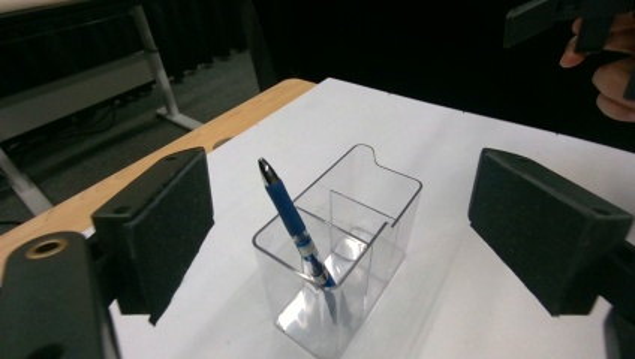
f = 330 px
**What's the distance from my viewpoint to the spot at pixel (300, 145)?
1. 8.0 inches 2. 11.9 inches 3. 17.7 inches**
3

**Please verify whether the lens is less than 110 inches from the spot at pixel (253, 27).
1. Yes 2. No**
1

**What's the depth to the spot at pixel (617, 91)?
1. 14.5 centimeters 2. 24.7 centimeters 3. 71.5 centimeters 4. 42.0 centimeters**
2

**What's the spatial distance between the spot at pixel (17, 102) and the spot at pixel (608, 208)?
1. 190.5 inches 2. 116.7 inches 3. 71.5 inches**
3

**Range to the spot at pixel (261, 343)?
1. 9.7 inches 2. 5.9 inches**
1

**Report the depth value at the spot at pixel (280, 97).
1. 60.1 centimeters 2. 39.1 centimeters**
1

